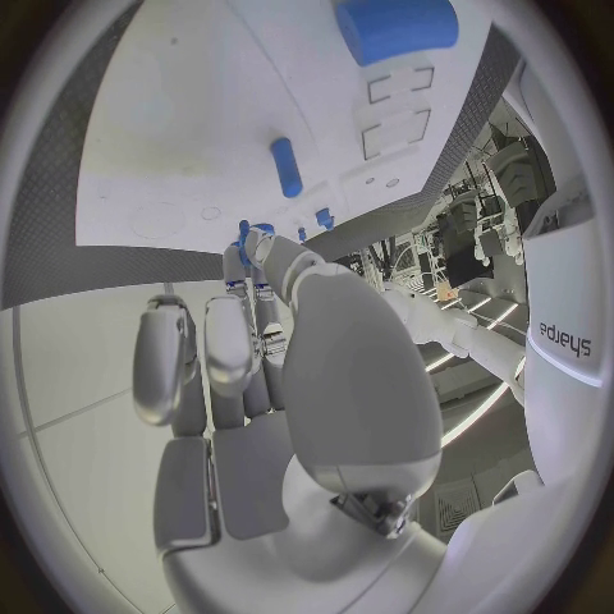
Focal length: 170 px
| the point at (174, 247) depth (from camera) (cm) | 20.5 |
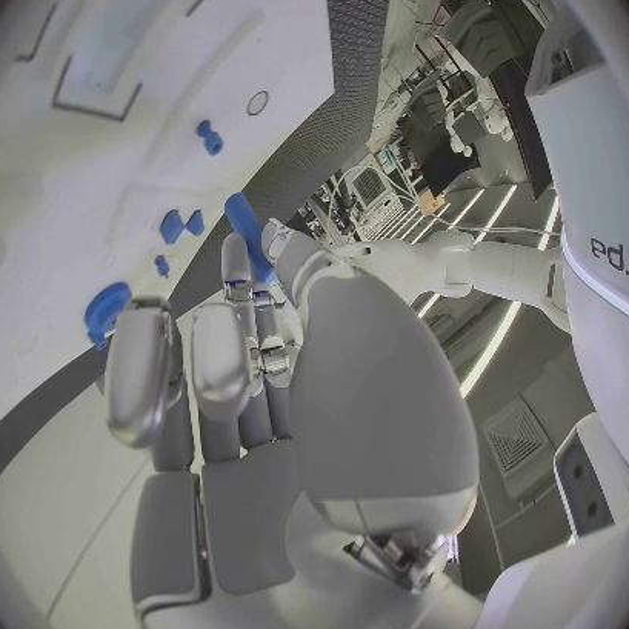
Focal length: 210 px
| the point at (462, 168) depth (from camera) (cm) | 229.8 |
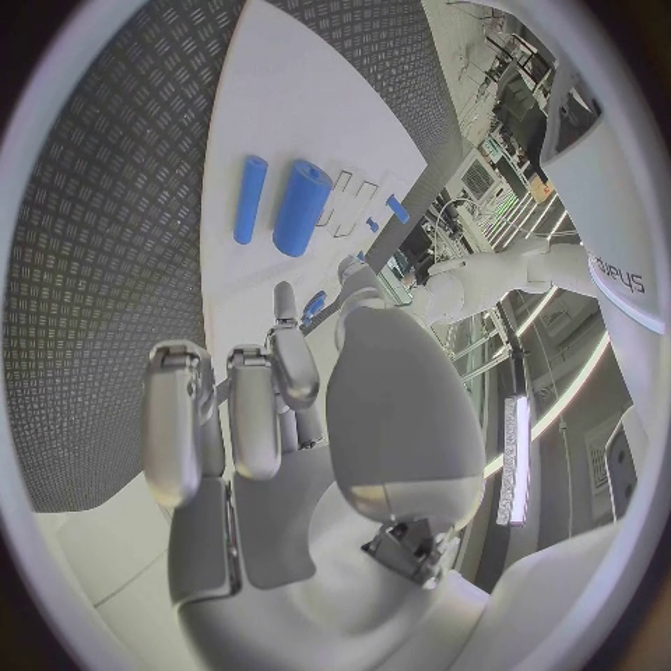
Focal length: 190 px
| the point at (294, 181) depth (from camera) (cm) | 11.7 |
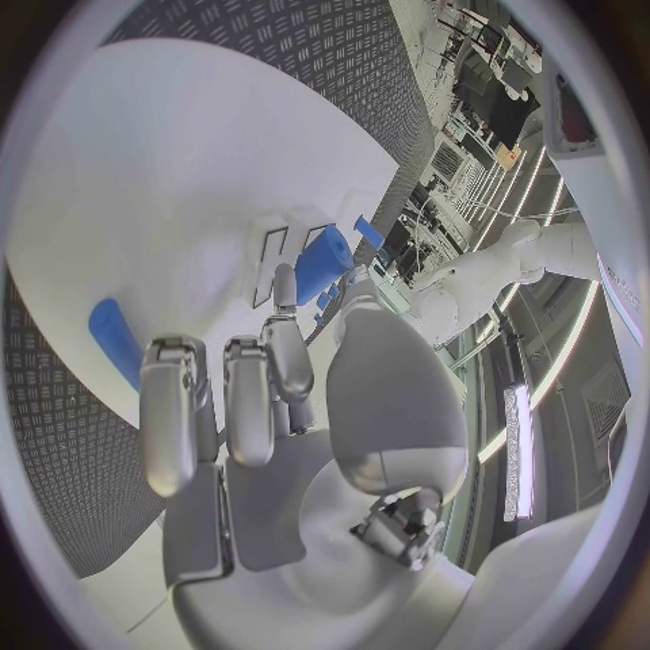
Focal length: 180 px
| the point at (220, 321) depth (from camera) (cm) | 12.5 |
